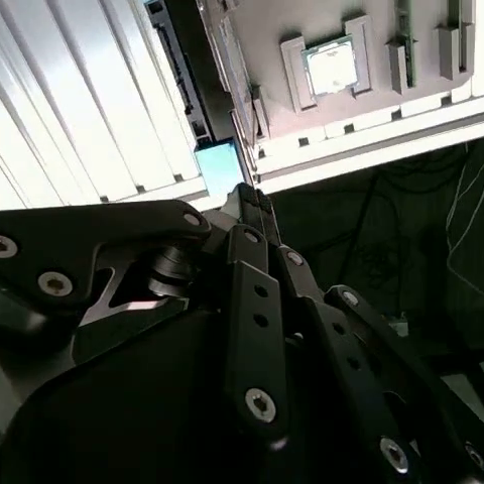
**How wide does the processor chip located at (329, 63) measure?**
It's about 3.5 cm across.

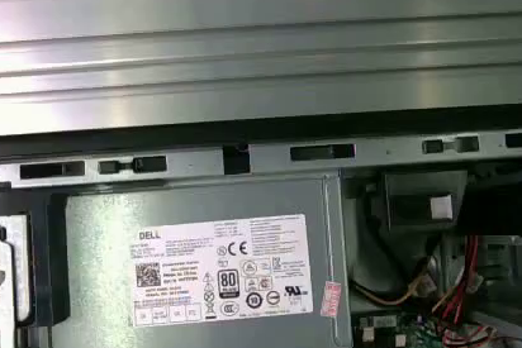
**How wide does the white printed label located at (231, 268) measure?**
It's about 4.2 cm across.

